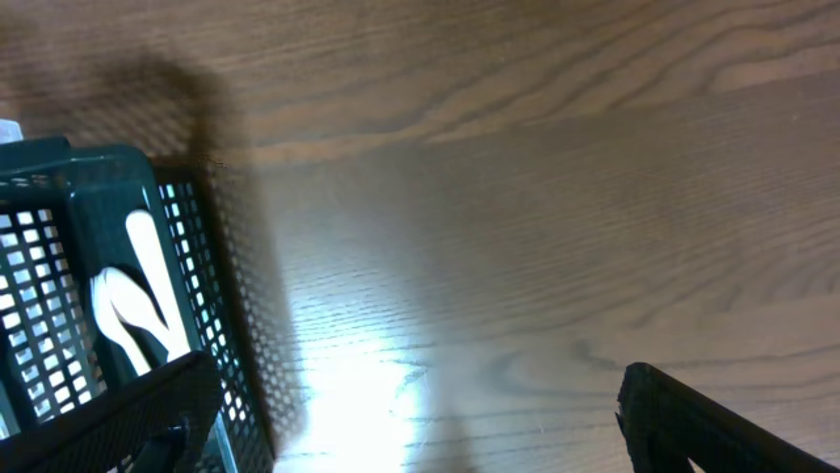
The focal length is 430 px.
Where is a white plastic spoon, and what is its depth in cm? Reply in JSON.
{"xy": [141, 229], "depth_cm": 31.6}
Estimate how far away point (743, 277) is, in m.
0.35
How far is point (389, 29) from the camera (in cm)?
31.0
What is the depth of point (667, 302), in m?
0.35
